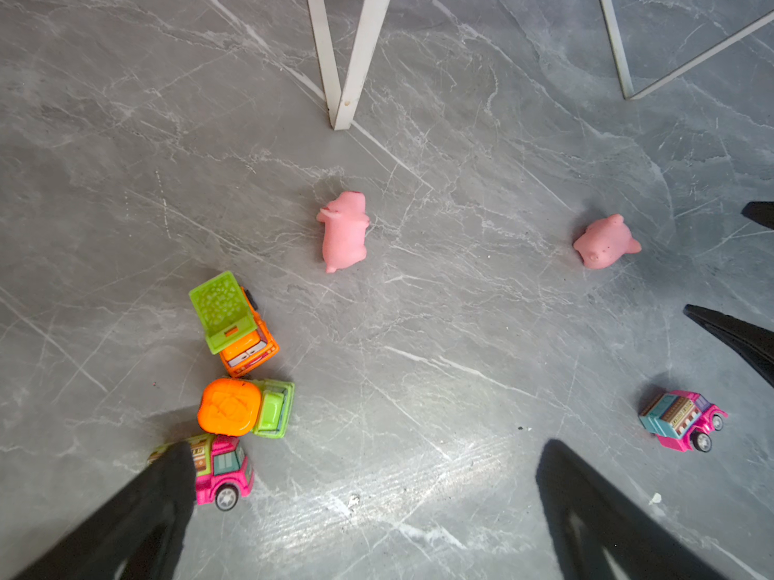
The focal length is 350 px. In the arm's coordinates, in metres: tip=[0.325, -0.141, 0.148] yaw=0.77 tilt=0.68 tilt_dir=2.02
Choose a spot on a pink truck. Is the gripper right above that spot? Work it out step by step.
Pink truck: at (682, 418)
Going straight down, the gripper lands at: (312, 384)
Error right in the image ≈ 0.273 m
Error up in the image ≈ -0.030 m
Image right, in the arm's axes = (cos(yaw), sin(yaw)) = (cos(0.77), sin(0.77)) = (0.718, 0.696)
Image up, in the arm's axes = (-sin(yaw), cos(yaw)) = (-0.696, 0.718)
Move = error right × image right + error up × image up = 0.273 × (0.718, 0.696) + (-0.030) × (-0.696, 0.718) = (0.217, 0.168) m
New position = tip + move = (0.325, -0.141) + (0.217, 0.168) = (0.542, 0.027) m
Distance to move = √(0.217² + 0.168²) = 0.274 m
Lined up (within 0.02 m)? 0.274 ≥ 0.02, so no
